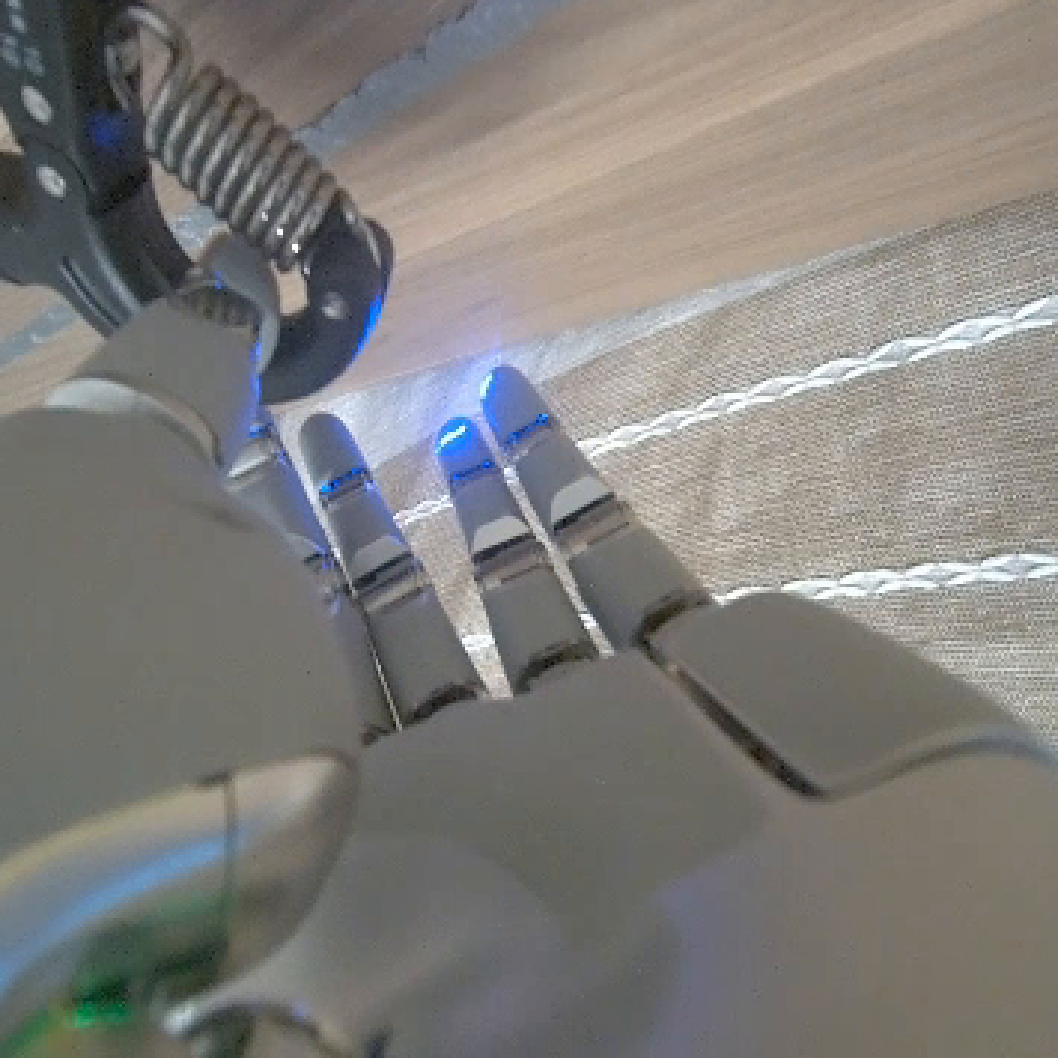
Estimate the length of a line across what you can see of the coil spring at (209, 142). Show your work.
Real size ≈ 1.5 cm
Endpoints: (178, 176), (253, 95)
Size in pixels = √((253 - 178)² + (176 - 95)²) = 110 px
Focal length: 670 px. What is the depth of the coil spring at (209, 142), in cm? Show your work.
Depth = focal length × real size / size in pixels = 670 × 1.5 / 110 = 9.1 cm
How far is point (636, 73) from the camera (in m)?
0.21
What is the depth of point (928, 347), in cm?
33.4
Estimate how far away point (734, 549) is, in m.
0.39
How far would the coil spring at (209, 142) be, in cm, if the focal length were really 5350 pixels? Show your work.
Depth = focal length × real size / size in pixels = 5350 × 1.5 / 110 = 73.0 cm
